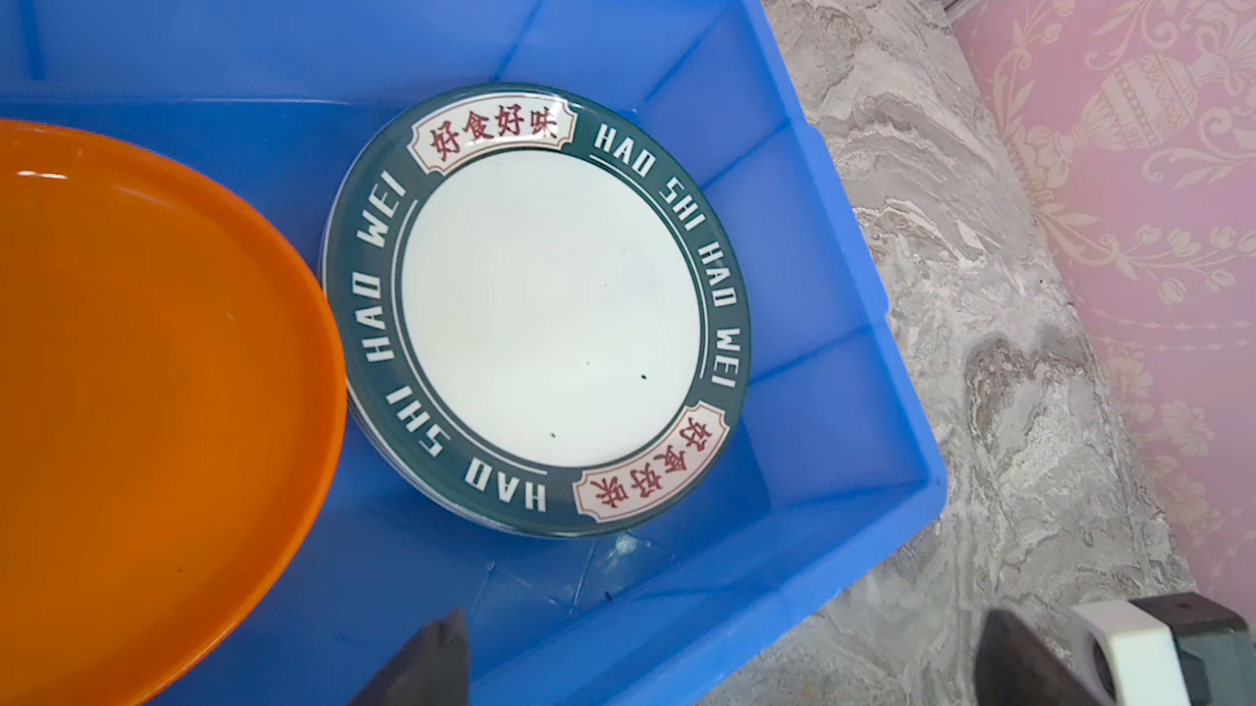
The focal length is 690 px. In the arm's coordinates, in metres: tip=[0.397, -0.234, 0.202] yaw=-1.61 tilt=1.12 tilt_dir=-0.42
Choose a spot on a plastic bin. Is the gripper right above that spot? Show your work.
Plastic bin: pixel (211, 11)
Where the gripper would land: (369, 674)
Error right in the image ≈ -0.099 m
Error up in the image ≈ 0.170 m
Image right, in the arm's axes = (cos(yaw), sin(yaw)) = (cos(-1.61), sin(-1.61)) = (-0.039, -0.999)
Image up, in the arm's axes = (-sin(yaw), cos(yaw)) = (0.999, -0.039)
Move = error right · image right + error up · image up = -0.099 · (-0.039, -0.999) + 0.170 · (0.999, -0.039) = (0.174, 0.092) m
Goal = tip + move = (0.397, -0.234) + (0.174, 0.092) = (0.571, -0.142) m
Distance to move = √(0.174² + 0.092²) = 0.197 m
Lined up (within 0.02 m)? 0.197 ≥ 0.02, so no
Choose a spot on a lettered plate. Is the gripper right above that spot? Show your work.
Lettered plate: pixel (530, 262)
Where the gripper would land: (369, 674)
Error right in the image ≈ 0.025 m
Error up in the image ≈ 0.141 m
Image right, in the arm's axes = (cos(yaw), sin(yaw)) = (cos(-1.61), sin(-1.61)) = (-0.039, -0.999)
Image up, in the arm's axes = (-sin(yaw), cos(yaw)) = (0.999, -0.039)
Move = error right · image right + error up · image up = 0.025 · (-0.039, -0.999) + 0.141 · (0.999, -0.039) = (0.140, -0.030) m
Goal = tip + move = (0.397, -0.234) + (0.140, -0.030) = (0.537, -0.264) m
Distance to move = √(0.140² + (-0.030)²) = 0.143 m
Lined up (within 0.02 m)? 0.143 ≥ 0.02, so no
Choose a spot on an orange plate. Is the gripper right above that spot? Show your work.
Orange plate: pixel (48, 364)
Where the gripper would land: (369, 674)
Error right in the image ≈ -0.102 m
Error up in the image ≈ 0.067 m
Image right, in the arm's axes = (cos(yaw), sin(yaw)) = (cos(-1.61), sin(-1.61)) = (-0.039, -0.999)
Image up, in the arm's axes = (-sin(yaw), cos(yaw)) = (0.999, -0.039)
Move = error right · image right + error up · image up = -0.102 · (-0.039, -0.999) + 0.067 · (0.999, -0.039) = (0.071, 0.099) m
Goal = tip + move = (0.397, -0.234) + (0.071, 0.099) = (0.468, -0.135) m
Distance to move = √(0.071² + 0.099²) = 0.122 m
Lined up (within 0.02 m)? 0.122 ≥ 0.02, so no
